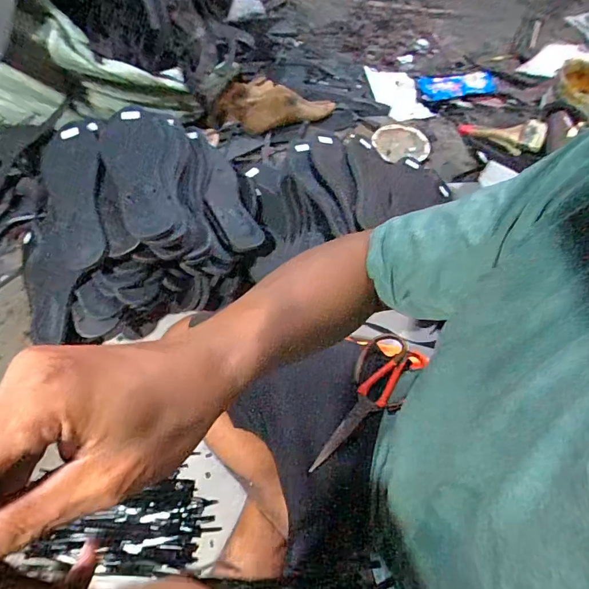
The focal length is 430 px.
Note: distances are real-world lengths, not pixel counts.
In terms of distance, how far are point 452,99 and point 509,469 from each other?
1.103 meters

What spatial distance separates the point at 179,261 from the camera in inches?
26.90

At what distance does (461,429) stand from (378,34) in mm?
1271

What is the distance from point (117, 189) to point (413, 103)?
32.23 inches

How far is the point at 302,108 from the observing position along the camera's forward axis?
102.8 centimetres

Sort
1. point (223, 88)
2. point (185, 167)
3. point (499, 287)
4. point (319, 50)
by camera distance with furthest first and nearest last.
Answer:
point (319, 50), point (223, 88), point (185, 167), point (499, 287)

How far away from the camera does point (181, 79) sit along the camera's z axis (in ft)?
3.032

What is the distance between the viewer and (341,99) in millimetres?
1102

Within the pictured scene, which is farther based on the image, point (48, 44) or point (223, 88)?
point (223, 88)

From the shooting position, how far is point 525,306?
25.9 cm

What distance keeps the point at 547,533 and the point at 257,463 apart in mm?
394

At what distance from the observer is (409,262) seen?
13.51 inches

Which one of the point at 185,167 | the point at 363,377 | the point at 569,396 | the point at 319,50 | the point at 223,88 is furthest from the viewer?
the point at 319,50

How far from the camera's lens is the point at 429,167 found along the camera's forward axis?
3.235 ft

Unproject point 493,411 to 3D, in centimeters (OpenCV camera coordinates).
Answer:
(13.3, 7.8, 28.7)

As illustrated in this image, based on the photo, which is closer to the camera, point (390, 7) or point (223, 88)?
point (223, 88)

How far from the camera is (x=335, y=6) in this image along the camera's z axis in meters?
1.293

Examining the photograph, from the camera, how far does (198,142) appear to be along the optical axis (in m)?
0.762

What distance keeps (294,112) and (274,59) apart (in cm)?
22.9

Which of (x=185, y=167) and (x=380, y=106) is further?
(x=380, y=106)

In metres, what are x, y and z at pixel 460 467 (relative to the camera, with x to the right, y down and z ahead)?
(0.126, 0.132, 0.328)

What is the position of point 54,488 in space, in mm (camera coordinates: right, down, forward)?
(-94, 76, 168)

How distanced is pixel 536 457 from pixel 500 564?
0.074 metres
